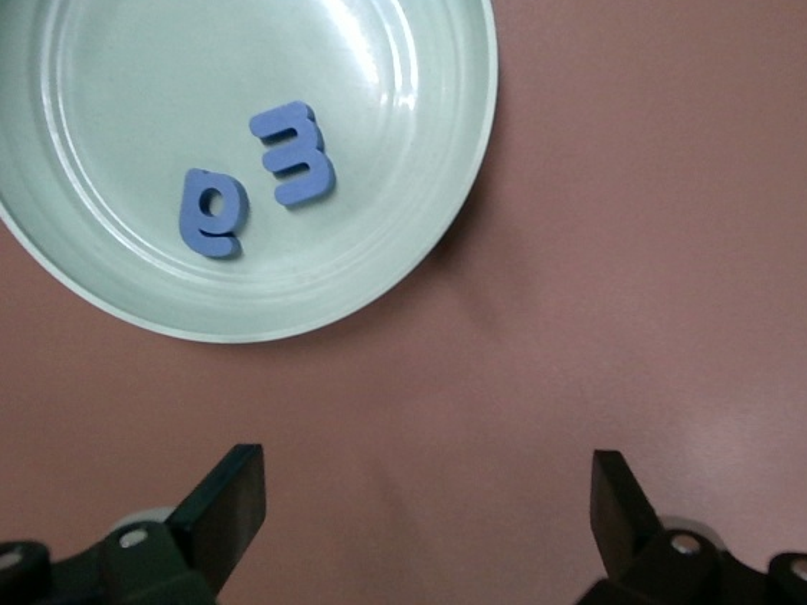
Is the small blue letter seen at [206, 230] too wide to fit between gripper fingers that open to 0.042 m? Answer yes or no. no
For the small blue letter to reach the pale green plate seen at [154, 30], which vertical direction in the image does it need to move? up
